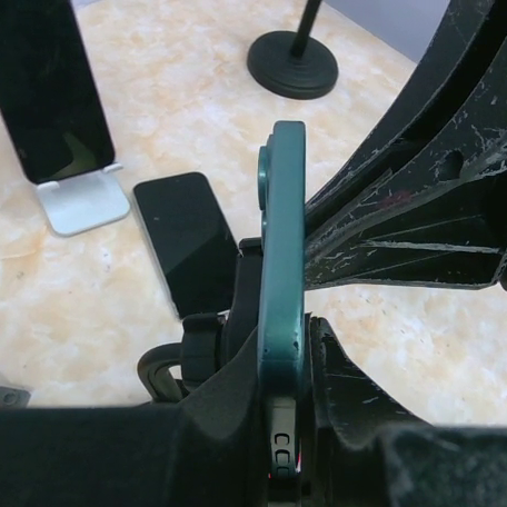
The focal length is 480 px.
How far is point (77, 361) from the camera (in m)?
0.35
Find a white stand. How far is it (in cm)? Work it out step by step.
Pixel: (83, 200)
Edge pixels: (46, 212), (121, 191)
Size in pixels = sqrt((121 - 46)**2 + (212 - 191)**2) = 78 px
Actual size ~ 6.5 cm
Distance = focal length * actual size / size in pixels = 480 * 6.5 / 78 = 40.0 cm
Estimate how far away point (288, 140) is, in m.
0.11
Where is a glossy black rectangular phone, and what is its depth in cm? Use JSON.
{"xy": [21, 30], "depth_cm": 32.7}
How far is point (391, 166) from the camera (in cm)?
15.7
